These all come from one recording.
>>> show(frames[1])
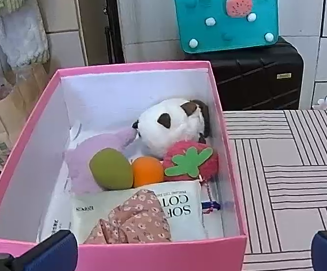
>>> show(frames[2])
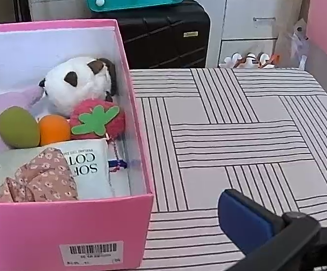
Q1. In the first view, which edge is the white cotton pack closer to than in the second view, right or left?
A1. Right

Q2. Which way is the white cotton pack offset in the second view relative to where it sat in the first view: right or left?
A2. Left

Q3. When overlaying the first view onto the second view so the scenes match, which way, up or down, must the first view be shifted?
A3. Up

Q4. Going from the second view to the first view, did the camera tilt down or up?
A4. Up

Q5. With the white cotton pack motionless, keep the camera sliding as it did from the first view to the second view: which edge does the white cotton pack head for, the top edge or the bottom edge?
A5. The top edge

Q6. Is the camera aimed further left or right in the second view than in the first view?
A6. Right

